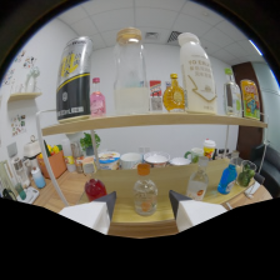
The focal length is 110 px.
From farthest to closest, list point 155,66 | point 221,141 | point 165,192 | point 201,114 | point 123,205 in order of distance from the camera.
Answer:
point 221,141, point 155,66, point 165,192, point 123,205, point 201,114

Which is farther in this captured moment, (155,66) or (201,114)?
(155,66)

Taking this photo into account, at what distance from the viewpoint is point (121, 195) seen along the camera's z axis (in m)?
0.220

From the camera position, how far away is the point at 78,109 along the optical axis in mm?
120

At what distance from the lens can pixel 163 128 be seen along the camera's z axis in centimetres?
198.2

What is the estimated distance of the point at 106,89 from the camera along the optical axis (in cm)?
178.3

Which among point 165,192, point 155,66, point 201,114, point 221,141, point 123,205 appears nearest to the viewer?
point 201,114

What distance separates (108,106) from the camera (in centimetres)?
186.8

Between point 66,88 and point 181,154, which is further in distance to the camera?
point 181,154

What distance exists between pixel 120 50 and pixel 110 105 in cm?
190.4

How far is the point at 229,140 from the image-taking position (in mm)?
2068

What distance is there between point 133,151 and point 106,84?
1.384 metres

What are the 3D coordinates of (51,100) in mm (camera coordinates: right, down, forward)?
(-942, -430, 809)

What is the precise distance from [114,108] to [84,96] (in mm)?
1872

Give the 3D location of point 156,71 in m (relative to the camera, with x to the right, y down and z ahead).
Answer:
(0.310, -1.273, 1.710)

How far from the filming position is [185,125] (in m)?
1.973

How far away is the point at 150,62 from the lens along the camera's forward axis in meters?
1.654

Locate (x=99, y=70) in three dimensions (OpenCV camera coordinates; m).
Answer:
(-0.785, -1.355, 1.678)

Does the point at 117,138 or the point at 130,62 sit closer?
the point at 130,62

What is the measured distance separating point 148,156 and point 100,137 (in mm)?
1629

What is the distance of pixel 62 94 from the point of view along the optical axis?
0.105m

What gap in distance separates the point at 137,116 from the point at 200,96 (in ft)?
0.292

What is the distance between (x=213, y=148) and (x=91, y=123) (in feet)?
2.273
